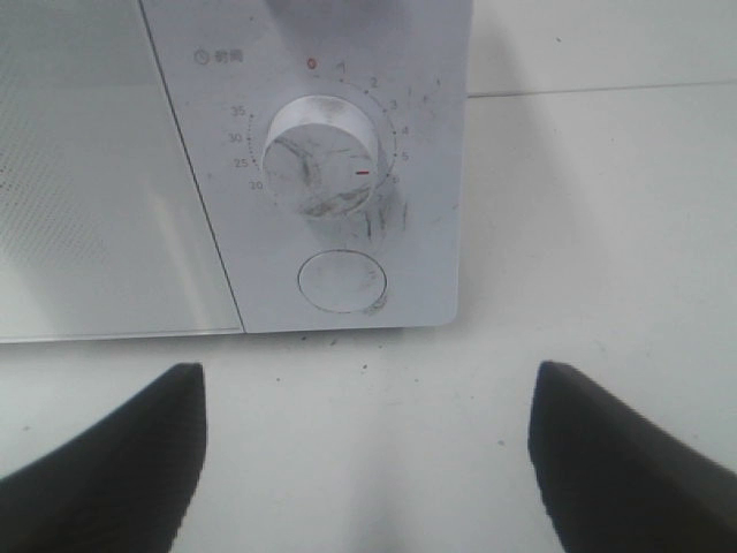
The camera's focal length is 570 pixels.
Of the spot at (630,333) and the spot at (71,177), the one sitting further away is the spot at (630,333).
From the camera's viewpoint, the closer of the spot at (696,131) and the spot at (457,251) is the spot at (457,251).
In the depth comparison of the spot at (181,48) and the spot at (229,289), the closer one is the spot at (181,48).
